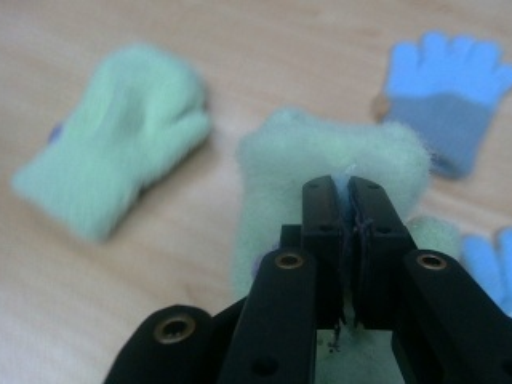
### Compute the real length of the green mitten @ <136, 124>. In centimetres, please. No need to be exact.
It's 11 cm long.

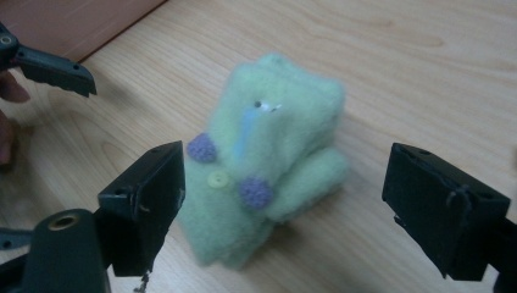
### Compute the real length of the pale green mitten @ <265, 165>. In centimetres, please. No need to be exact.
It's 11 cm long.

